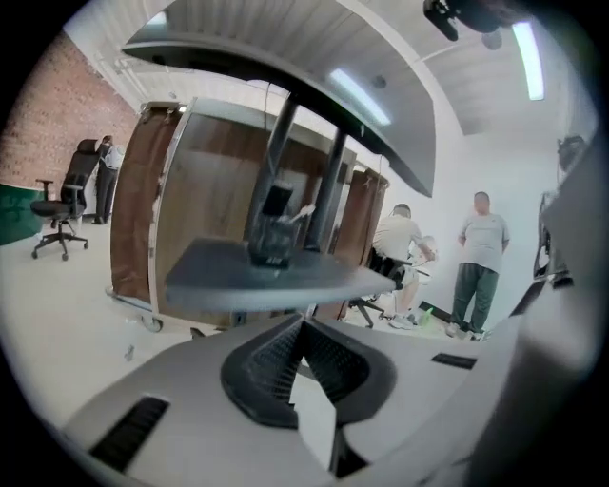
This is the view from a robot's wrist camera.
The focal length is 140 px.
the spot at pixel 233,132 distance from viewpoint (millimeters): 432
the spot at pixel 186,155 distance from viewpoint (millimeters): 390
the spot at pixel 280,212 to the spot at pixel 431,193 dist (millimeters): 791
